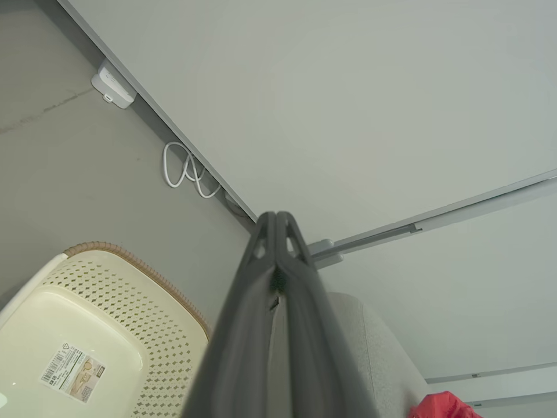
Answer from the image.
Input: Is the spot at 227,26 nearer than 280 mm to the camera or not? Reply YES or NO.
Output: NO
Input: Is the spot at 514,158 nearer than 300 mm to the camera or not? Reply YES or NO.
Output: NO
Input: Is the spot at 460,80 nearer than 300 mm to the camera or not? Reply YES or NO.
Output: NO
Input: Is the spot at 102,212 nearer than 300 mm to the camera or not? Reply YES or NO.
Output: NO
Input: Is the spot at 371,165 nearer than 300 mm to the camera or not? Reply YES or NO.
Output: NO
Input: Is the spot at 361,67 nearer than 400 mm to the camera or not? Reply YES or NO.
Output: NO
